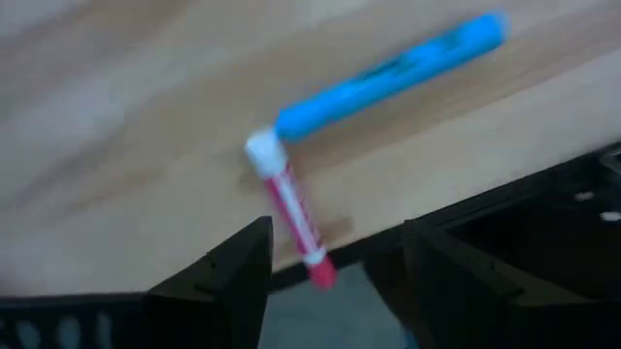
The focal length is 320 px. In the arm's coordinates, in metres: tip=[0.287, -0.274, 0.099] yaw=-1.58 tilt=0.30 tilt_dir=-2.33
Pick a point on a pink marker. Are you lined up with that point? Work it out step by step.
Pink marker: pixel (266, 153)
Going straight down, the gripper lands at: (298, 135)
Offset right in the image: about -0.020 m
Offset up in the image: about -0.004 m
Image right, in the arm's axes = (cos(yaw), sin(yaw)) = (cos(-1.58), sin(-1.58)) = (-0.009, -1.000)
Image up, in the arm's axes = (-sin(yaw), cos(yaw)) = (1.000, -0.009)
Move = offset right * image right + offset up * image up = -0.020 * (-0.009, -1.000) + (-0.004) * (1.000, -0.009) = (-0.004, 0.020) m
Target = tip + move = (0.287, -0.274) + (-0.004, 0.020) = (0.283, -0.254) m
Distance to move = sqrt((-0.004)^2 + 0.020^2) = 0.02040 m
Lined up (within 0.02 m)? 0.02040 >= 0.02, so no
